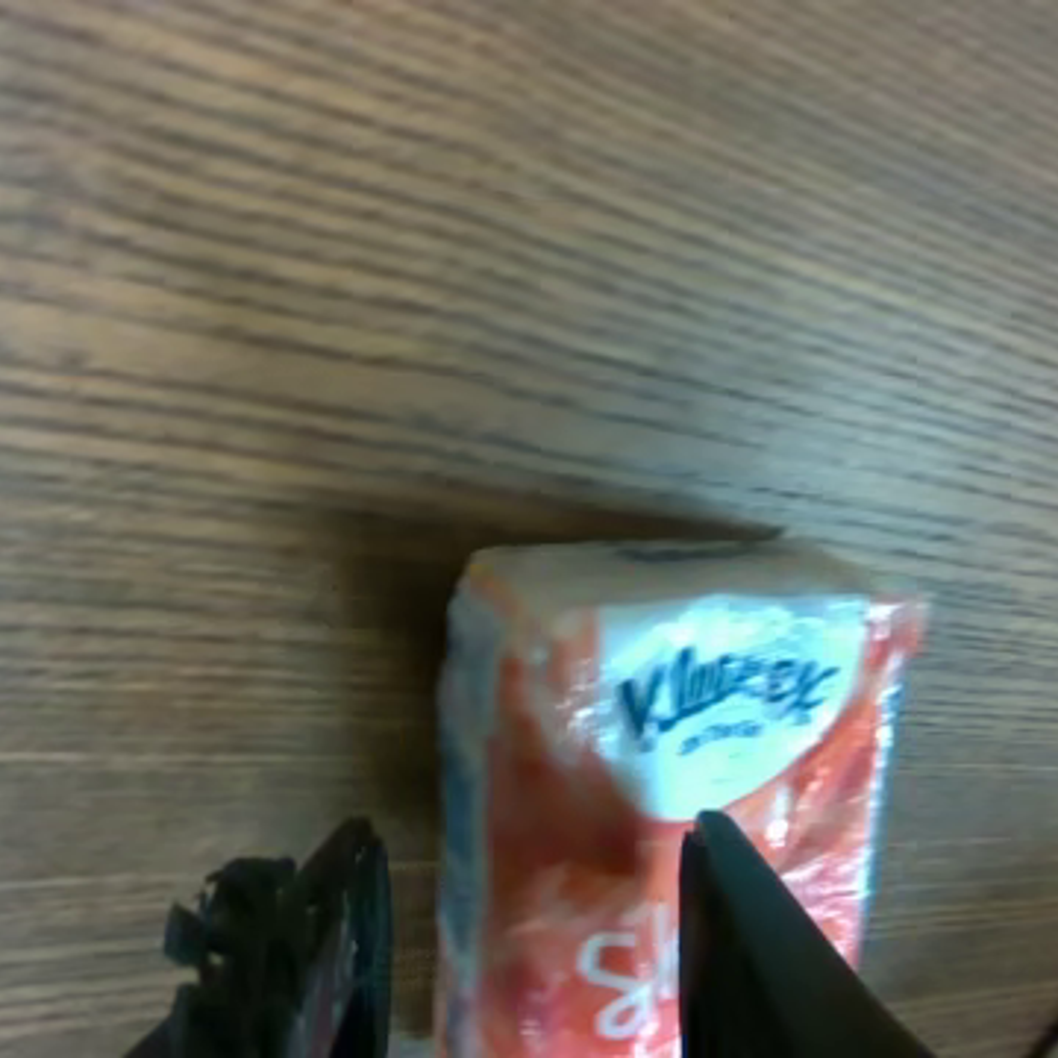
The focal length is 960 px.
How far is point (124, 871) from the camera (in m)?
0.106
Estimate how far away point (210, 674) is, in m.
0.105
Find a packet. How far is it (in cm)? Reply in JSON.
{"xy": [674, 674], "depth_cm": 9.6}
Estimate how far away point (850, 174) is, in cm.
12.5
